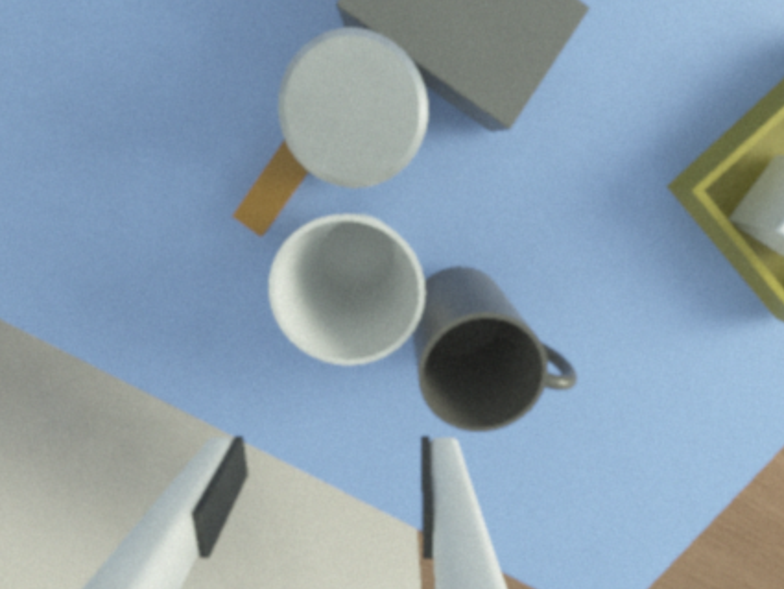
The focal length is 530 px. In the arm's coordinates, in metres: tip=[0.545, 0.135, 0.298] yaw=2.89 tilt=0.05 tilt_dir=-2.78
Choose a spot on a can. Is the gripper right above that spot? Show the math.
Can: at (353, 108)
Where the gripper would land: (370, 246)
Gap right in the picture ≈ -0.003 m
Gap up in the picture ≈ 0.087 m
Picture right, in the arm's axes = (cos(yaw), sin(yaw)) = (cos(2.89), sin(2.89)) = (-0.969, 0.249)
Picture up, in the arm's axes = (-sin(yaw), cos(yaw)) = (-0.249, -0.969)
Move = gap right × picture right + gap up × picture up = -0.003 × (-0.969, 0.249) + 0.087 × (-0.249, -0.969) = (-0.019, -0.085) m
Goal = tip + move = (0.545, 0.135) + (-0.019, -0.085) = (0.526, 0.050) m
Distance to move = √((-0.019)² + (-0.085)²) = 0.087 m
Lined up (within 0.02 m)? 0.087 ≥ 0.02, so no
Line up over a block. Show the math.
Block: at (272, 191)
Where the gripper would land: (370, 246)
Gap right in the picture ≈ -0.066 m
Gap up in the picture ≈ 0.041 m
Picture right, in the arm's axes = (cos(yaw), sin(yaw)) = (cos(2.89), sin(2.89)) = (-0.969, 0.249)
Picture up, in the arm's axes = (-sin(yaw), cos(yaw)) = (-0.249, -0.969)
Move = gap right × picture right + gap up × picture up = -0.066 × (-0.969, 0.249) + 0.041 × (-0.249, -0.969) = (0.054, -0.056) m
Goal = tip + move = (0.545, 0.135) + (0.054, -0.056) = (0.599, 0.079) m
Distance to move = √(0.054² + (-0.056)²) = 0.078 m
Lined up before moving (within 0.02 m)? 0.078 ≥ 0.02, so no
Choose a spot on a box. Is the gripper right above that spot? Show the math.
Box: at (460, 4)
Where the gripper would land: (370, 246)
Gap right in the picture ≈ 0.055 m
Gap up in the picture ≈ 0.141 m
Picture right, in the arm's axes = (cos(yaw), sin(yaw)) = (cos(2.89), sin(2.89)) = (-0.969, 0.249)
Picture up, in the arm's axes = (-sin(yaw), cos(yaw)) = (-0.249, -0.969)
Move = gap right × picture right + gap up × picture up = 0.055 × (-0.969, 0.249) + 0.141 × (-0.249, -0.969) = (-0.088, -0.123) m
Goal = tip + move = (0.545, 0.135) + (-0.088, -0.123) = (0.457, 0.012) m
Distance to move = √((-0.088)² + (-0.123)²) = 0.151 m
Lined up (within 0.02 m)? 0.151 ≥ 0.02, so no
